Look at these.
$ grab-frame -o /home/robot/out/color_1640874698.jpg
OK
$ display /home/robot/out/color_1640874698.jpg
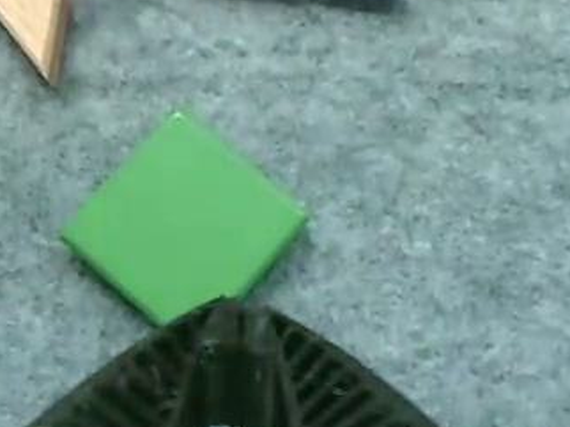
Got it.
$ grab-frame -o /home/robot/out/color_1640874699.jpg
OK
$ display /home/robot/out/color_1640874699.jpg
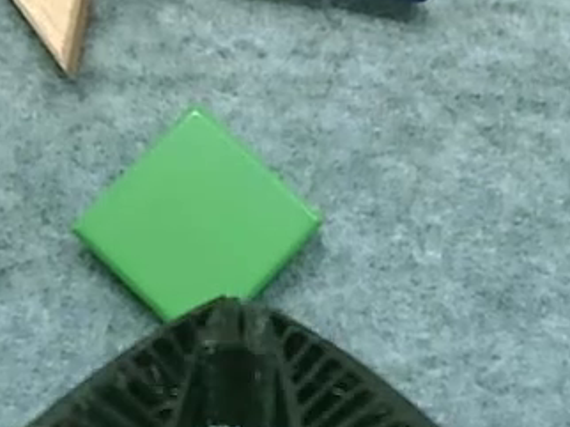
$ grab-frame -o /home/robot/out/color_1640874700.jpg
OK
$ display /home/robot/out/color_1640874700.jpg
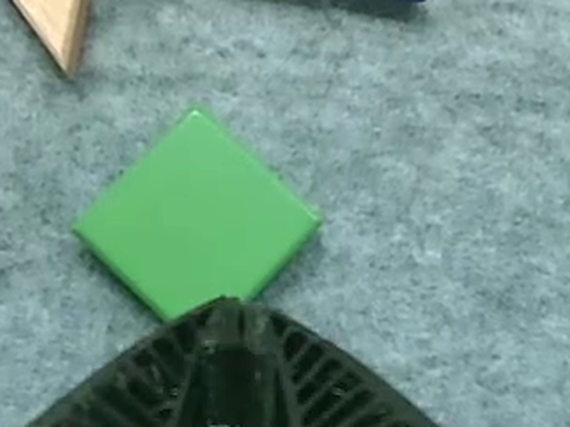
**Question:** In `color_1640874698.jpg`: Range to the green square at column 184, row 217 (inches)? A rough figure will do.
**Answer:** approx. 6 inches

